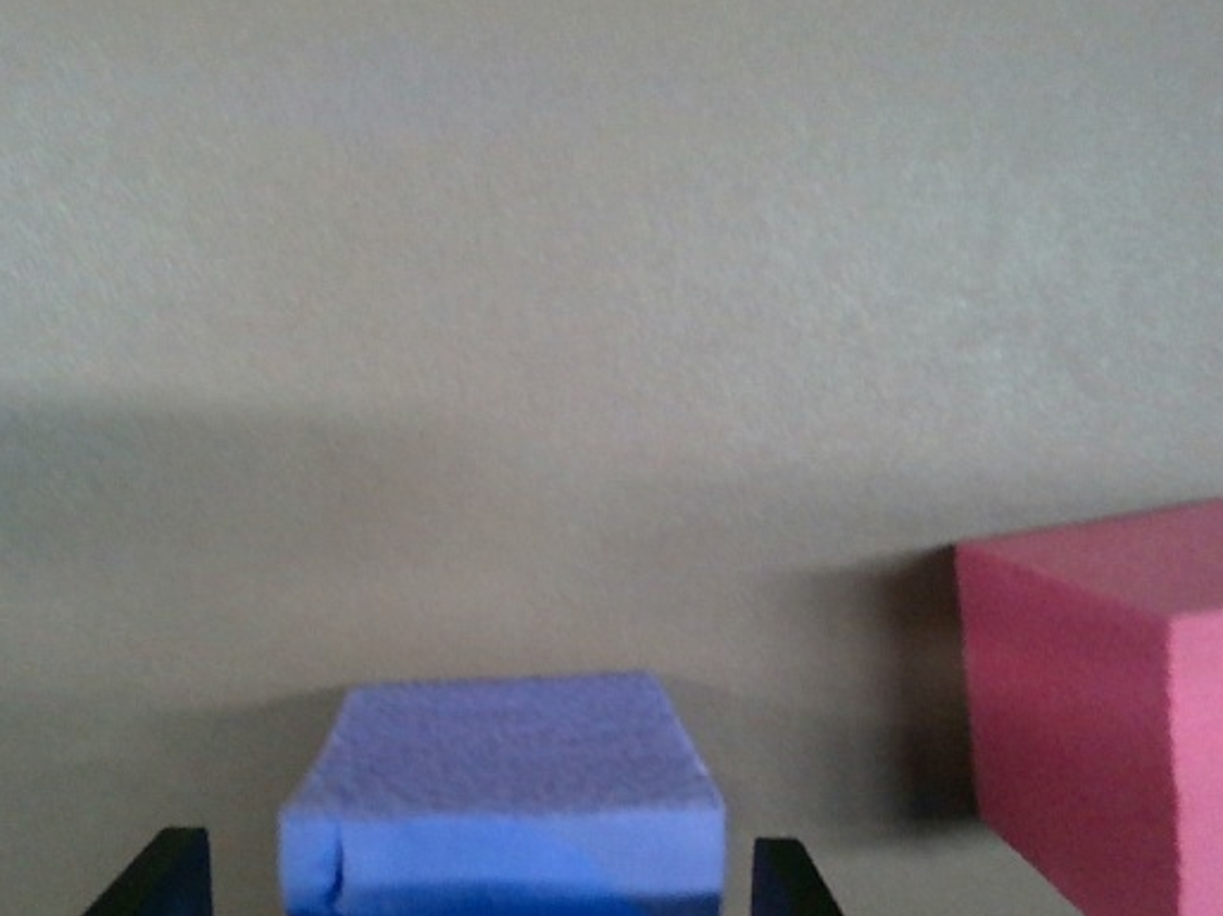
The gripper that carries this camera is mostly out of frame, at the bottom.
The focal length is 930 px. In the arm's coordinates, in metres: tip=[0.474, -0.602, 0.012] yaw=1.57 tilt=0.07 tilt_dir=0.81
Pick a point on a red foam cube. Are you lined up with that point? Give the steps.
Red foam cube: at (1129, 643)
Going straight down, the gripper lands at: (482, 884)
Offset right in the image ≈ 0.092 m
Offset up in the image ≈ 0.050 m
Image right, in the arm's axes = (cos(yaw), sin(yaw)) = (cos(1.57), sin(1.57)) = (0.001, 1.000)
Image up, in the arm's axes = (-sin(yaw), cos(yaw)) = (-1.000, 0.001)
Move = offset right × image right + offset up × image up = 0.092 × (0.001, 1.000) + 0.050 × (-1.000, 0.001) = (-0.050, 0.092) m
Goal = tip + move = (0.474, -0.602) + (-0.050, 0.092) = (0.424, -0.510) m
Length of the move = √((-0.050)² + 0.092²) = 0.105 m
Lined up (within 0.02 m)? 0.105 ≥ 0.02, so no
